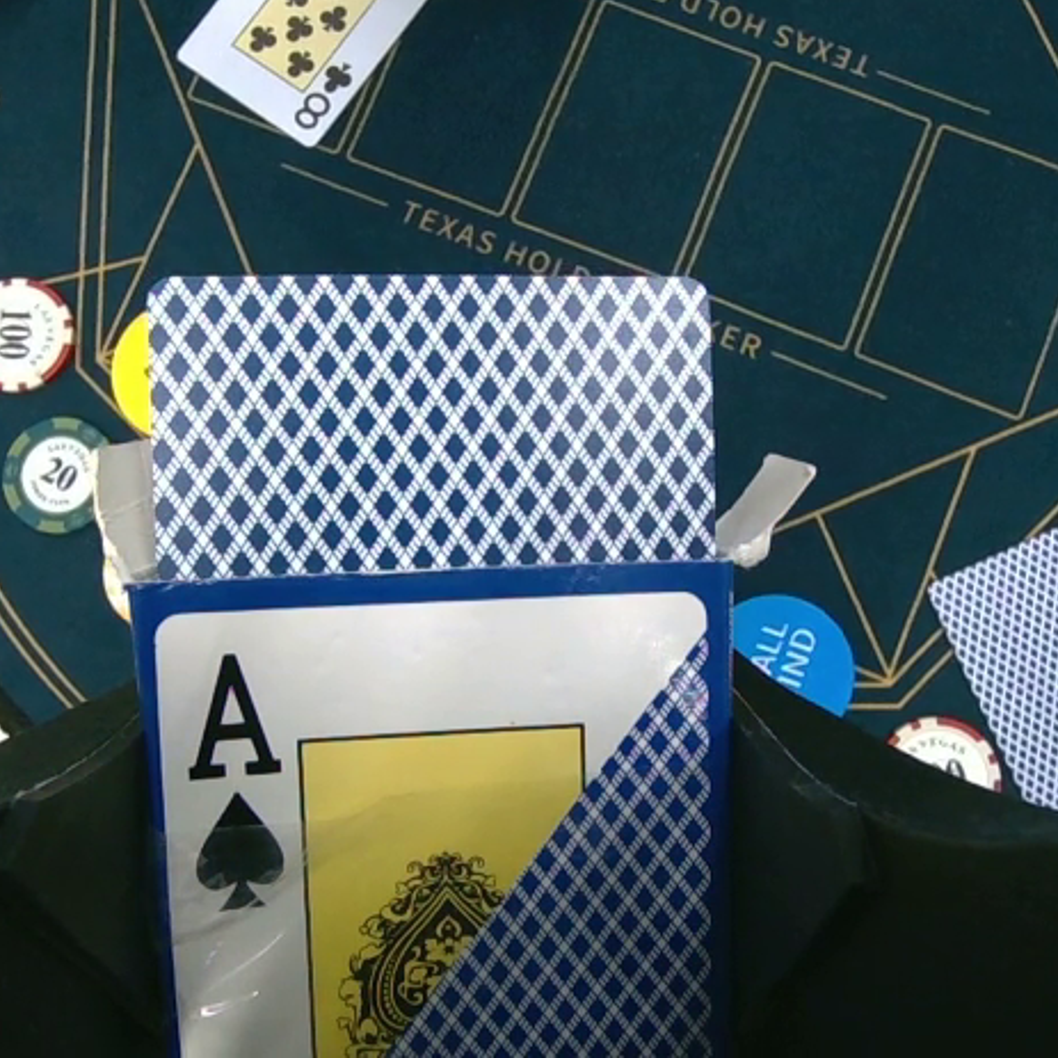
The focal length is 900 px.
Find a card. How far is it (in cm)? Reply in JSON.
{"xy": [375, 748], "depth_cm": 9.6}
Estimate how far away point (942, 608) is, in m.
0.29
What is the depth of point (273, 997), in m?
0.10
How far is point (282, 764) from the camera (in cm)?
9.5
